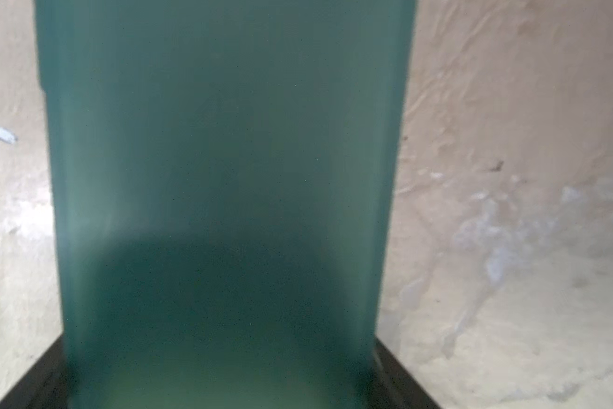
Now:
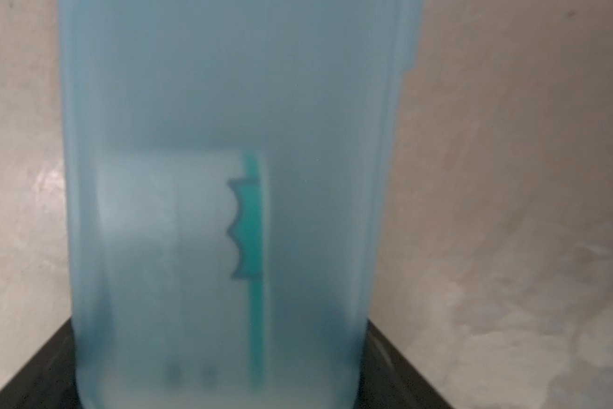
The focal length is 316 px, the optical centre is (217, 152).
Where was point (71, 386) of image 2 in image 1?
on the gripper
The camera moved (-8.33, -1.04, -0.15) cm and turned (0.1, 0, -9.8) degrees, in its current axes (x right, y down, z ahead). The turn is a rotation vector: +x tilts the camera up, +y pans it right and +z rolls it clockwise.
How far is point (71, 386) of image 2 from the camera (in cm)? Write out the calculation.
Match in image 1: it moves with the camera, so can't triangulate
Depth by eye: about 8.0 cm
